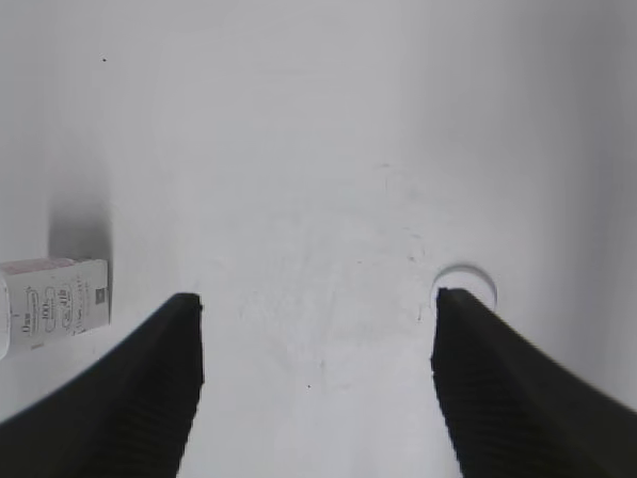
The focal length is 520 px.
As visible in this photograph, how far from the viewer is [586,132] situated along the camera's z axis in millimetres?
298

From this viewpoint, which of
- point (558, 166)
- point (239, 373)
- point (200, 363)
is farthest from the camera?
point (239, 373)

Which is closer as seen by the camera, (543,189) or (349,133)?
(543,189)

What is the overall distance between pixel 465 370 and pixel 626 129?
255 millimetres

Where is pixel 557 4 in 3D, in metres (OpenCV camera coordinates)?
(0.136, -0.134, 0.295)

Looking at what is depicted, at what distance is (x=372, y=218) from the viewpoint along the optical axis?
34.7 centimetres

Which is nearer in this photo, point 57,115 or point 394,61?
point 394,61

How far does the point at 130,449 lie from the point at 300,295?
0.953 feet

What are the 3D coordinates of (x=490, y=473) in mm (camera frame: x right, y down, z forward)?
(29, 40, 90)

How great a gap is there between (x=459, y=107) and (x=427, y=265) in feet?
0.33

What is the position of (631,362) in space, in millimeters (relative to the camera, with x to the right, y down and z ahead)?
(180, 71, 304)

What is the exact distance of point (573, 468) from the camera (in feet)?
0.20

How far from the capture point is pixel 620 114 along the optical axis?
0.955 feet

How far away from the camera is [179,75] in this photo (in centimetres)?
38.3

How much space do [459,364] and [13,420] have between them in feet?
0.25

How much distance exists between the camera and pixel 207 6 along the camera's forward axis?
369 mm

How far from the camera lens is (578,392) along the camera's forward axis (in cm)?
7.9

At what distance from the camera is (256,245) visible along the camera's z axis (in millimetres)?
378

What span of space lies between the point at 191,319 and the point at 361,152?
25.0 centimetres

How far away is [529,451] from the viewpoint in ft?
0.24

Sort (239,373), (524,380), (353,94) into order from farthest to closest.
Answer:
(239,373) → (353,94) → (524,380)

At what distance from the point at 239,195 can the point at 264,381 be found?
137 millimetres

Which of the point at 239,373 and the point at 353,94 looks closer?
the point at 353,94
